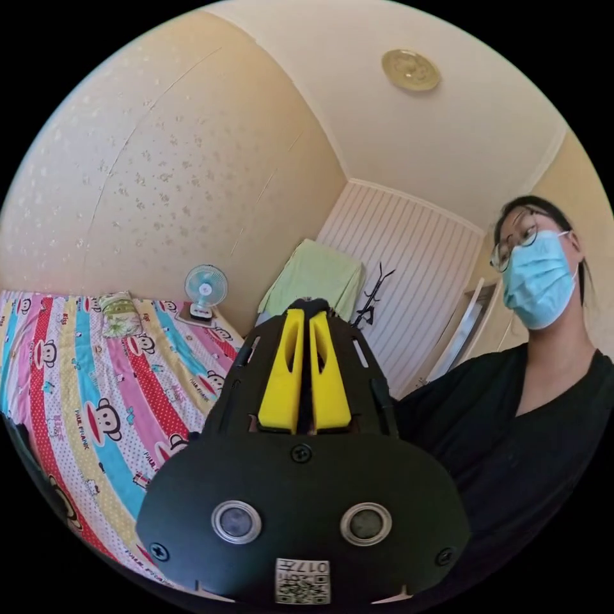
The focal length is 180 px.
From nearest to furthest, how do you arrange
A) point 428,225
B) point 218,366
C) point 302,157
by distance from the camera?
point 218,366 < point 302,157 < point 428,225

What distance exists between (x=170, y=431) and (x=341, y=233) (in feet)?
7.804

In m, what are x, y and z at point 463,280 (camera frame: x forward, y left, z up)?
(1.524, -1.674, 0.356)

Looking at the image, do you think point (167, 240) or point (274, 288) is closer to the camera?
point (167, 240)

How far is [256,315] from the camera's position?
2113mm

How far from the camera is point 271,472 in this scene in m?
0.041

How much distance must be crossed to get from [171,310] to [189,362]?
0.535m

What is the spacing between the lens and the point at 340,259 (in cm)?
186.0

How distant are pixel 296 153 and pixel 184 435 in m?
2.097

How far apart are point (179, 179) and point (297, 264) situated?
1450 millimetres

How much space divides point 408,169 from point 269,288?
205.6 centimetres

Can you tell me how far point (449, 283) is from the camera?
1.596m

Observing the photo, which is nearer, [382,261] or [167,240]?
[167,240]

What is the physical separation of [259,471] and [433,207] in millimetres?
2562

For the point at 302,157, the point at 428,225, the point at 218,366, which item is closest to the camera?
the point at 218,366

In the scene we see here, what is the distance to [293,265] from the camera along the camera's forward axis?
6.629 ft

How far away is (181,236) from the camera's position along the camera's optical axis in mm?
996

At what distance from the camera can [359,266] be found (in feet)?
5.870

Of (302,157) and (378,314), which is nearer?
(302,157)

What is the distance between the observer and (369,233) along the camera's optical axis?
198.1 centimetres

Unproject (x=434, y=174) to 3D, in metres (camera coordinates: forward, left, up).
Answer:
(1.185, -1.221, 1.356)

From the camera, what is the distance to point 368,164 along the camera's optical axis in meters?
1.618

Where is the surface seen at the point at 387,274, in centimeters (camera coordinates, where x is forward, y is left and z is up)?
(188.0, -87.2, 42.9)
